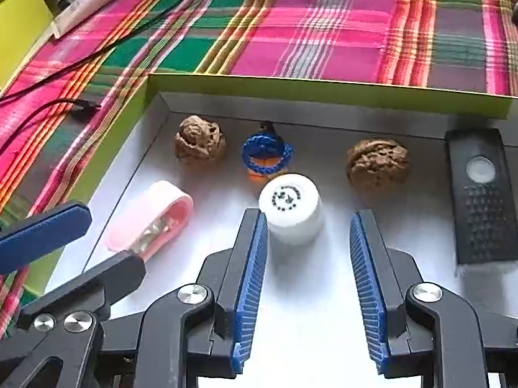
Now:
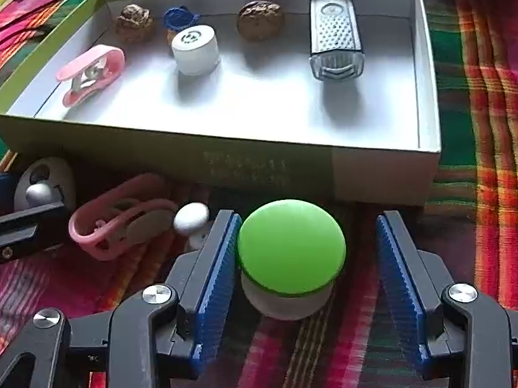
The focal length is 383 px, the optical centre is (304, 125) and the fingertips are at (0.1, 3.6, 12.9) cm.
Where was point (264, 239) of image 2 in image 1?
out of view
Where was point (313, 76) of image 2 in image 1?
[454, 272]
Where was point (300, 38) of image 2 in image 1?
[431, 187]
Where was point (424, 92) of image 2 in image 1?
out of view
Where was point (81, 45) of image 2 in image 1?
[133, 156]
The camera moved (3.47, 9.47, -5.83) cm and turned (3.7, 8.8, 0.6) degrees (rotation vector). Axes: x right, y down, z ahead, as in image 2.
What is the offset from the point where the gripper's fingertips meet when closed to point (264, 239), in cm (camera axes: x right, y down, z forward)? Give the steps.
Same point in image 1: out of view, so can't triangulate
Depth ~ 11.3 cm
Right of the camera = (x - centre x) * depth / focal length = (264 - 304) * 11.3 / 383 = -1.2 cm
Down from the camera = (y - centre y) * depth / focal length = (239 - 125) * 11.3 / 383 = 3.4 cm
From the fingertips = (right, down, depth) - fingertips = (-1.2, 3.4, 11.3) - (0.1, 3.6, 12.9) = (-1.3, -0.2, -1.6) cm
If I closed now, would that point be between the fingertips? yes
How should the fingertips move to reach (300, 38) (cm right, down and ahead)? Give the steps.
Same point in image 1: (431, 187)
Lens distortion: small
Corrected for the turn = (431, 187) rotated by (-3.7, -8.8, -0.6) degrees = (370, 209)
Disparity in y = 209 - 38 = 171 px
Pixels from centre = 209 - 125 = 84 px
Depth = (focal length * move down - pixels from centre * move ahead) / disparity = (383 * 9.47 - 84 * (-5.83)) / 171 = (3627.01 - (-489.72)) / 171 = 4116.73 / 171 = 24.1 cm
Right of the camera = (x - centre x) * depth / focal length = (300 - 304) * 24.1 / 383 = -0.3 cm
Down from the camera = (y - centre y) * depth / focal length = (38 - 125) * 24.1 / 383 = -5.5 cm
From the fingertips = (right, down, depth) - fingertips = (-0.3, -5.5, 24.1) - (0.1, 3.6, 12.9) = (-0.4, -9.1, 11.2) cm
If I closed now, would that point be between the fingertips? no
